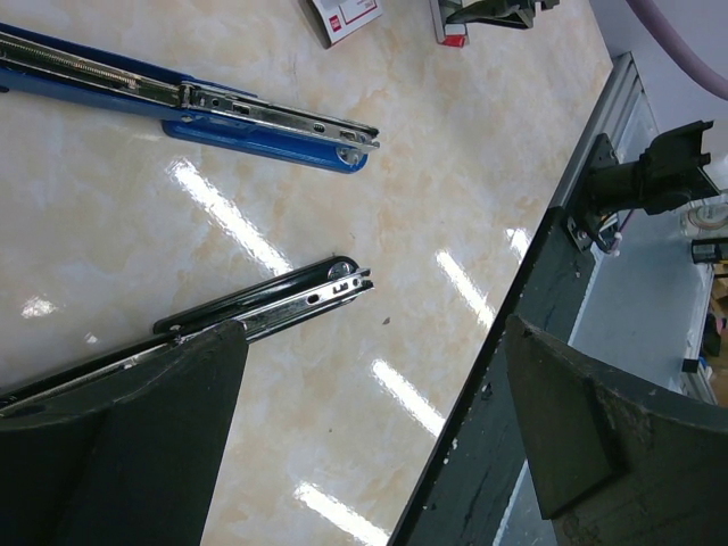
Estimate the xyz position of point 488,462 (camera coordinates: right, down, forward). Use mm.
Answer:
(120, 191, 448)

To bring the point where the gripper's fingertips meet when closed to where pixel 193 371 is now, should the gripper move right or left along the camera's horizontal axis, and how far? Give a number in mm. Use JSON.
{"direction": "left", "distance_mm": 44}

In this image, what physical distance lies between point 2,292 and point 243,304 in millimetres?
119

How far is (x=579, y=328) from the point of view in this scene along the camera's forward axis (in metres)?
0.58

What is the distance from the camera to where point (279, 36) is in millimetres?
315

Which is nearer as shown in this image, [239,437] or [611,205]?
[239,437]

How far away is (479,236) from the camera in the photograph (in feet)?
1.51

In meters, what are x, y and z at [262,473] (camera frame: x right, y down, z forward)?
(-0.072, 0.133, 0.295)

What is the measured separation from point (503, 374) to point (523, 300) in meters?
0.09

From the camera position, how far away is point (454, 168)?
0.44m

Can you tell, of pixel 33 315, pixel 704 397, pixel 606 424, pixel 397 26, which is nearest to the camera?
pixel 606 424

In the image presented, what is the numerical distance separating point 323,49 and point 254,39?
0.193 feet

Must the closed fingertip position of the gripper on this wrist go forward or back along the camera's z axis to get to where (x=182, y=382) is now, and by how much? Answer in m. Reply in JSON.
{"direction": "back", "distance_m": 0.047}

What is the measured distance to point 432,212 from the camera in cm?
41.4

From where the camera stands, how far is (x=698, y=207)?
883 mm

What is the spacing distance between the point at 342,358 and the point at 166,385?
25.1 centimetres

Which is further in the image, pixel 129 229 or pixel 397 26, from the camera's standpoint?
pixel 397 26

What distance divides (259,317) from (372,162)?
0.554ft

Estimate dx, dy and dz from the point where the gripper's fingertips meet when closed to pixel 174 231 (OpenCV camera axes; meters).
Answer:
(-0.118, -0.044, 0.116)

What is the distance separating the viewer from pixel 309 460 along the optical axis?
1.047ft

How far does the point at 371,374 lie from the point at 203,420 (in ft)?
0.83

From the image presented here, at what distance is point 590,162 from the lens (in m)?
0.62

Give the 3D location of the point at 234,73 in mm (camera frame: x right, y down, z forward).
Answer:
(-90, -133, 293)

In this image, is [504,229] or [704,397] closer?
[504,229]

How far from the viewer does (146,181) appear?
10.05 inches

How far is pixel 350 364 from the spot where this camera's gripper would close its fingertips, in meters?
0.20

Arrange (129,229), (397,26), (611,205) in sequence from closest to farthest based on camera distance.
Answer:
(129,229) → (397,26) → (611,205)
